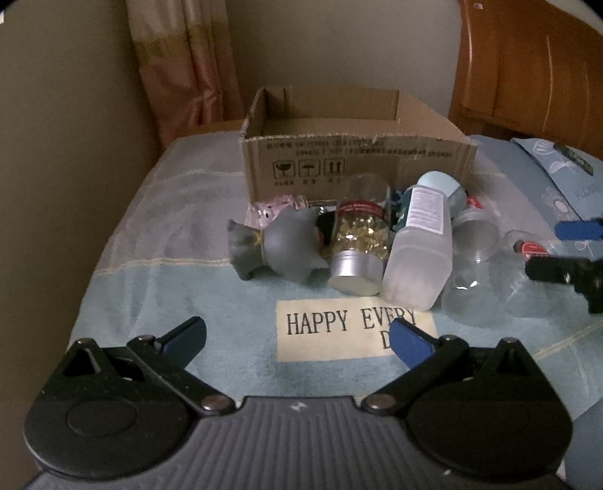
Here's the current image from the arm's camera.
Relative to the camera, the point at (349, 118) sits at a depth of 45.2 centimetres.
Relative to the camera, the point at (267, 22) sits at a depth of 65.2 centimetres.
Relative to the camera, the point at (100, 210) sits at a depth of 45.9 centimetres.
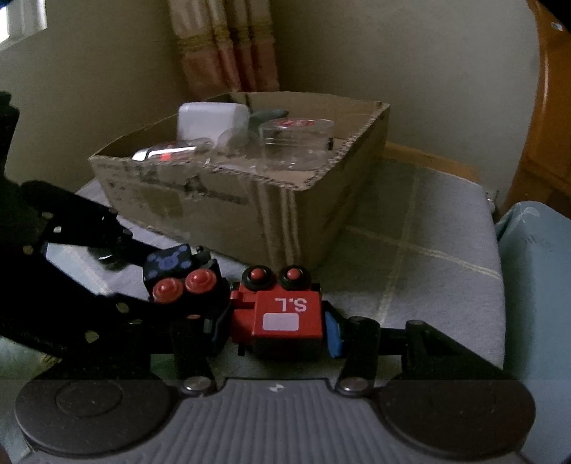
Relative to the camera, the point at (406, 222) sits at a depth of 22.2 centimetres.
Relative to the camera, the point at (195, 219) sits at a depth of 18.6 centimetres.
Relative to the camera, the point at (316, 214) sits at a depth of 14.7 centimetres.
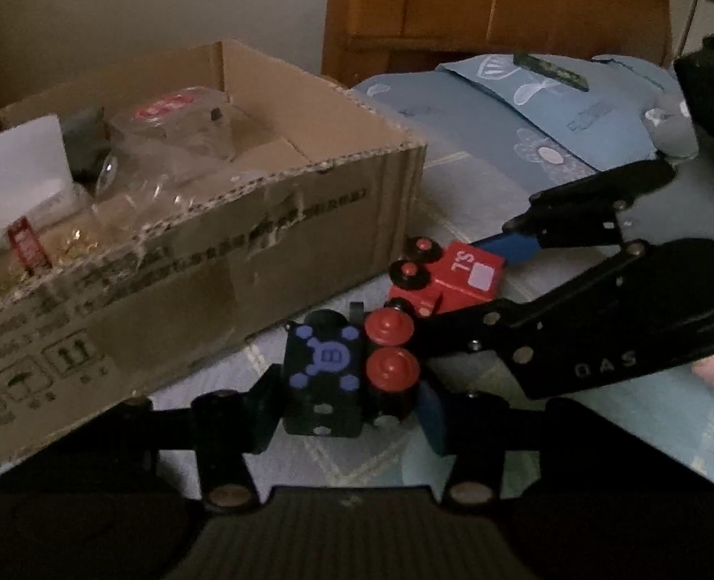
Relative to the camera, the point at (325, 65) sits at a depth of 74.1 centimetres.
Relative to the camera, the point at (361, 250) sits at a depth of 18.6 centimetres.
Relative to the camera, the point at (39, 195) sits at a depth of 17.4 centimetres.
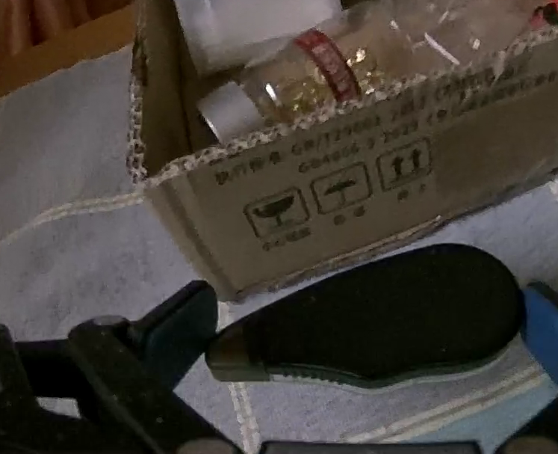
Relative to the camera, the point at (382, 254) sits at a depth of 22.7 centimetres.
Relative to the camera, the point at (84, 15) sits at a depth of 58.9 centimetres.
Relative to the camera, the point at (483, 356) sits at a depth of 13.0 centimetres.
